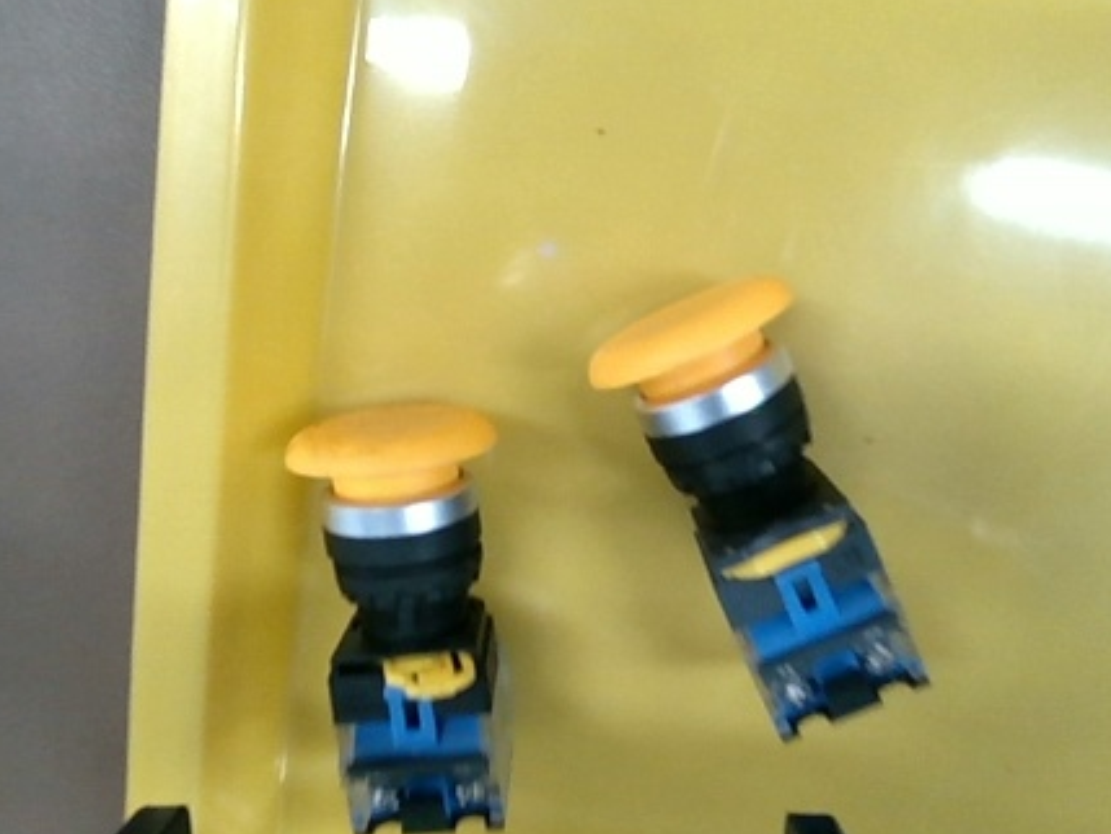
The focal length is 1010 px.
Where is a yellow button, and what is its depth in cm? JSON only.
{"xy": [697, 343], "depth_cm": 16.8}
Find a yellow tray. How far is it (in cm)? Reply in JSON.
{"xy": [1037, 104], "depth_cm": 18.8}
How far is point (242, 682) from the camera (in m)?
0.203
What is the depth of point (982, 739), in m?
0.222
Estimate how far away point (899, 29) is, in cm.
18.5
